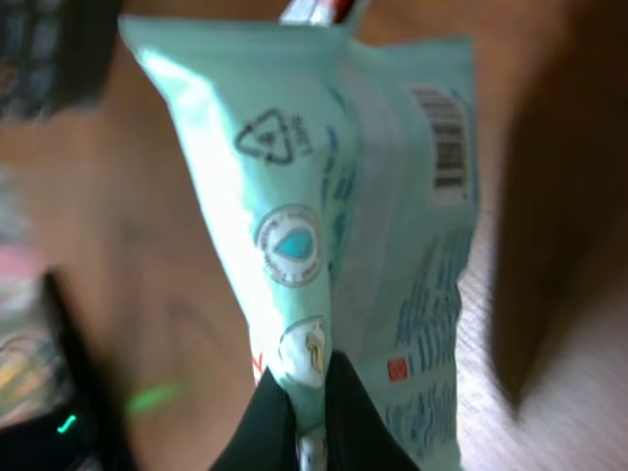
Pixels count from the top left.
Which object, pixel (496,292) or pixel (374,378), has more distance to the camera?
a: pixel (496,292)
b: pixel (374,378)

a

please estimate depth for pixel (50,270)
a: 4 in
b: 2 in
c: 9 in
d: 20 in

d

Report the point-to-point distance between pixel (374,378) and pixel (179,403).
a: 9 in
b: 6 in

a

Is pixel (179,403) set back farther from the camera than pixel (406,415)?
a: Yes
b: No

a

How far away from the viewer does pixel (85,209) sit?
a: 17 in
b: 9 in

a

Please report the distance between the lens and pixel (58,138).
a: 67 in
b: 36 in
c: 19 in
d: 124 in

c

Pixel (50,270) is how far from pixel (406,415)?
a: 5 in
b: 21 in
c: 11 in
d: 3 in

b

